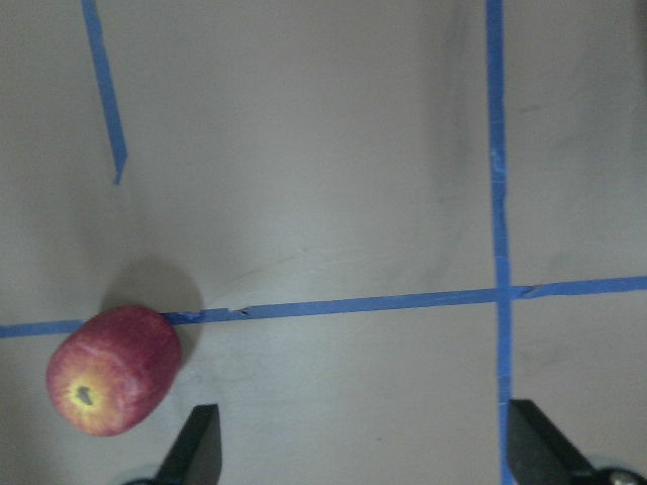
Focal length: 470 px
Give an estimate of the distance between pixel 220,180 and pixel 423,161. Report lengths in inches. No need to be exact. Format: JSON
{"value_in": 5}
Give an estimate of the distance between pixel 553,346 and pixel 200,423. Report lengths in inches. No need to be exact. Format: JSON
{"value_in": 11}
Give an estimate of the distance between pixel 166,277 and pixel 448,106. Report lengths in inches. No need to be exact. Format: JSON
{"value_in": 9}
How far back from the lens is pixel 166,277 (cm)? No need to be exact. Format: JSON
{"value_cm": 33}
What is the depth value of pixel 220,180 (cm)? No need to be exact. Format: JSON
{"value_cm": 31}
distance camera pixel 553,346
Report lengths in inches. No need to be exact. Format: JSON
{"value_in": 13}
